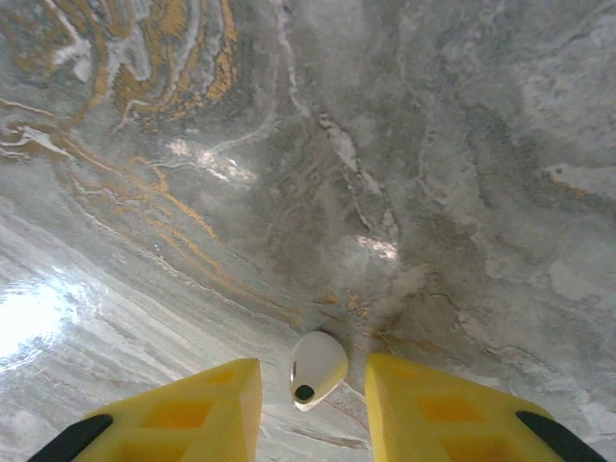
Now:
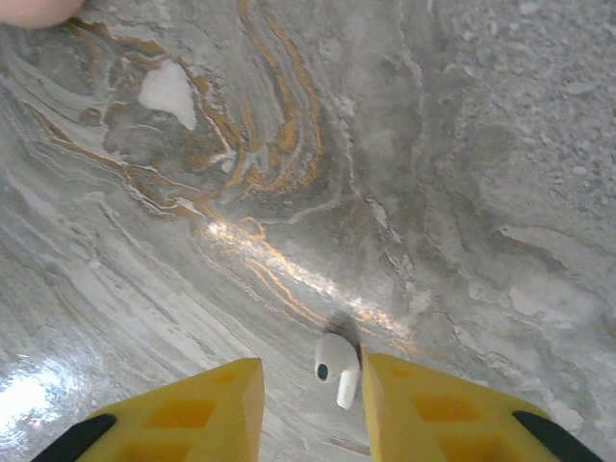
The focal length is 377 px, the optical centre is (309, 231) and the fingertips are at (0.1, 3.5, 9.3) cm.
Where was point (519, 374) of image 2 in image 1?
[545, 372]
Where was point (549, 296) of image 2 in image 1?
[612, 274]
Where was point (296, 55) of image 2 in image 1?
out of view
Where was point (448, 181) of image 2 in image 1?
[465, 84]
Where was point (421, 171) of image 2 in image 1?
[416, 67]
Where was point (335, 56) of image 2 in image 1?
out of view
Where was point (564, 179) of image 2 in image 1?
out of view
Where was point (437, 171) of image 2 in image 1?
[447, 66]
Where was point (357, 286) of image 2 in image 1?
[314, 258]
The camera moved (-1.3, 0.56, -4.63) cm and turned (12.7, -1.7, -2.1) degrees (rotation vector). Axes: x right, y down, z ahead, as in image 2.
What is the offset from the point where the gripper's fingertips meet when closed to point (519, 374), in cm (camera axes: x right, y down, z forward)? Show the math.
In image 1: (545, 372)
Lens distortion: small
Without the rotation = (545, 372) rotated by (-12.7, 1.7, 2.1) degrees = (584, 493)
Shift in y = 493 - 374 = 119 px
Pixels from centre = 493 - 231 = 262 px
Depth = (focal length * move down - pixels from centre * move ahead) / shift = (377 * 0.56 - 262 * (-4.63)) / 119 = (211.12 - (-1213.06)) / 119 = 1424.18 / 119 = 12.0 cm
Right of the camera = (x - centre x) * depth / focal length = (519 - 309) * 12.0 / 377 = 6.7 cm
Down from the camera = (y - centre y) * depth / focal length = (374 - 231) * 12.0 / 377 = 4.6 cm
From the fingertips = (right, down, depth) - fingertips = (6.7, 4.6, 12.0) - (0.1, 3.5, 9.3) = (6.6, 1.1, 2.7) cm
Would closing now pinch that exact spot? no
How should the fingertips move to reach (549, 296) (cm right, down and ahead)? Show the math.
In image 1: (612, 274)
Lens distortion: small
Without the rotation = (612, 274) rotated by (-12.7, 1.7, 2.1) degrees = (645, 377)
Shift in x = 645 - 549 = 96 px
Pixels from centre = 645 - 309 = 336 px
Depth = (focal length * move right - pixels from centre * move ahead) / shift = (377 * (-1.3) - 336 * (-4.63)) / 96 = (-490.1 - (-1555.68)) / 96 = 1065.58 / 96 = 11.1 cm
Right of the camera = (x - centre x) * depth / focal length = (549 - 309) * 11.1 / 377 = 7.1 cm
Down from the camera = (y - centre y) * depth / focal length = (296 - 231) * 11.1 / 377 = 1.9 cm
From the fingertips = (right, down, depth) - fingertips = (7.1, 1.9, 11.1) - (0.1, 3.5, 9.3) = (7.0, -1.6, 1.8) cm
Would closing now pinch that exact spot? no
